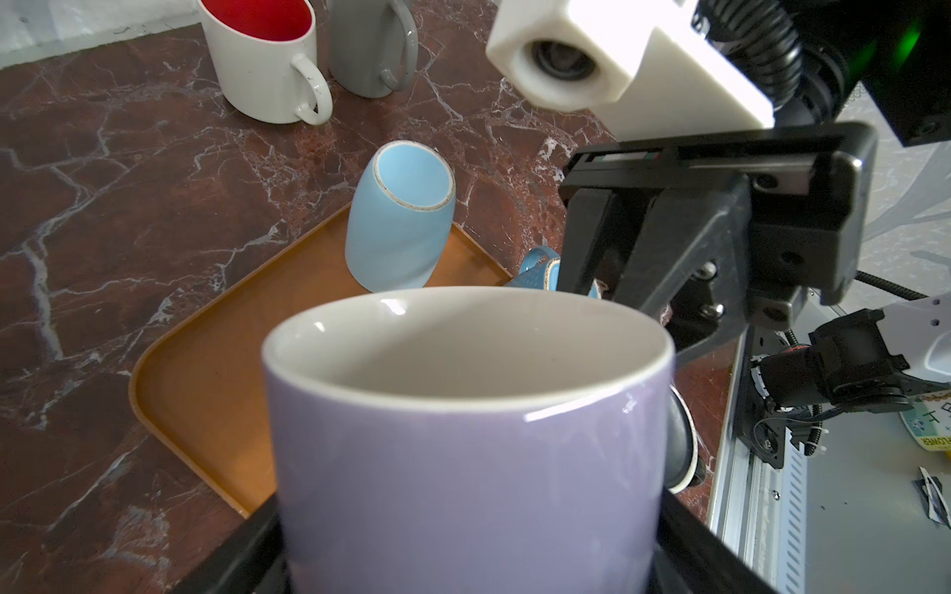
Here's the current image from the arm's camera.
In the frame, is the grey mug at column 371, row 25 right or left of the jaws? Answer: left
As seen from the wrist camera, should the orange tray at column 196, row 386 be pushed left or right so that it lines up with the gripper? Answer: right
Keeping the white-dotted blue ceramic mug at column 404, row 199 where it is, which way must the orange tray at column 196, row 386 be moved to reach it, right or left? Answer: right
